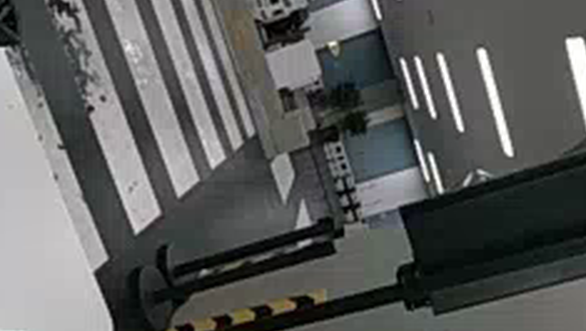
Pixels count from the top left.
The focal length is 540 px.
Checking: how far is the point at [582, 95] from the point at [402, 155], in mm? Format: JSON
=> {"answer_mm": 11723}
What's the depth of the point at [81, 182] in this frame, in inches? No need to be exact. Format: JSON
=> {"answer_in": 85}
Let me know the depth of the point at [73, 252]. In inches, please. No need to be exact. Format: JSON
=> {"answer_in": 25}
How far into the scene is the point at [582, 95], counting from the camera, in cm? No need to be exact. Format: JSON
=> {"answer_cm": 402}
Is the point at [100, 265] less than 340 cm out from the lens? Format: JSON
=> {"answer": true}
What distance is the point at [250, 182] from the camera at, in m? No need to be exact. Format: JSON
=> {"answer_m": 5.44}
